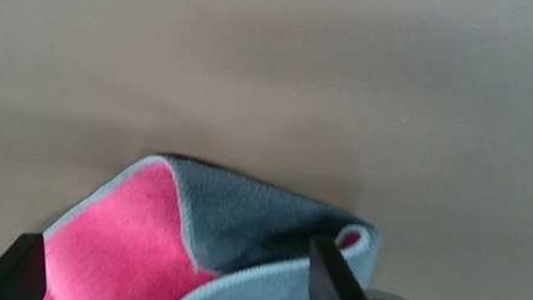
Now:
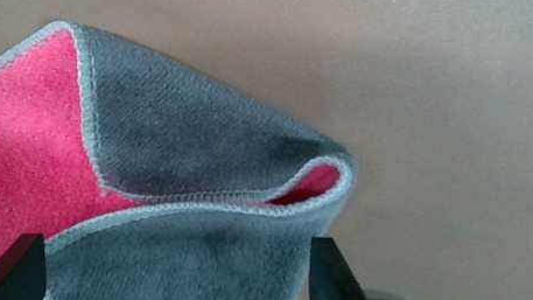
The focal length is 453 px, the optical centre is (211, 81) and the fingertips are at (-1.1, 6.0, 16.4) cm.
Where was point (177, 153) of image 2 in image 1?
[248, 240]
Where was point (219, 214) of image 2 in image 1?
[279, 278]
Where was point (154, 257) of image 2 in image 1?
out of view
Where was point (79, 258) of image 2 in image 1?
out of view
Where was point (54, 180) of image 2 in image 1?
[158, 264]
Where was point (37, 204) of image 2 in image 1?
[150, 284]
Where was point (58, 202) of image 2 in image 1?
[164, 280]
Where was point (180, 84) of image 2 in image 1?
[248, 195]
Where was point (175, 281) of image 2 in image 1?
out of view
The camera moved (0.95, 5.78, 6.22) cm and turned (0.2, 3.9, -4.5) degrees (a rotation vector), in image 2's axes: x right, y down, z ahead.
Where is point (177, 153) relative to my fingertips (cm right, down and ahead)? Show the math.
Match in image 1: (248, 240)
Lens distortion: small
Without the rotation = (248, 240) rotated by (-0.2, -3.9, 4.5) degrees = (205, 243)
Shift in y = 243 - 153 = 90 px
Pixels from centre = 243 - 81 = 162 px
Depth = (focal length × move down - pixels from centre × move ahead) / shift = (453 × 5.78 - 162 × 6.22) / 90 = (2618.34 - 1007.64) / 90 = 1610.7 / 90 = 17.9 cm
Right of the camera = (x - centre x) × depth / focal length = (177 - 211) × 17.9 / 453 = -1.3 cm
Down from the camera = (y - centre y) × depth / focal length = (153 - 81) × 17.9 / 453 = 2.8 cm
Offset = (right, down, depth) - fingertips = (-1.3, 2.8, 17.9) - (-1.1, 6.0, 16.4) = (-0.2, -3.2, 1.5) cm
Would the fingertips close on that exact spot? no
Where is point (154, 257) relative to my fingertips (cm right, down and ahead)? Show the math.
Match in image 1: out of view, so can't triangulate
Depth ≈ 17.0 cm
Right of the camera = (x - centre x) × depth / focal length = (154 - 211) × 17.0 / 453 = -2.1 cm
Down from the camera = (y - centre y) × depth / focal length = (257 - 81) × 17.0 / 453 = 6.6 cm
Offset = (right, down, depth) - fingertips = (-2.1, 6.6, 17.0) - (-1.1, 6.0, 16.4) = (-1.0, 0.6, 0.6) cm
Would the fingertips close on that exact spot? maybe
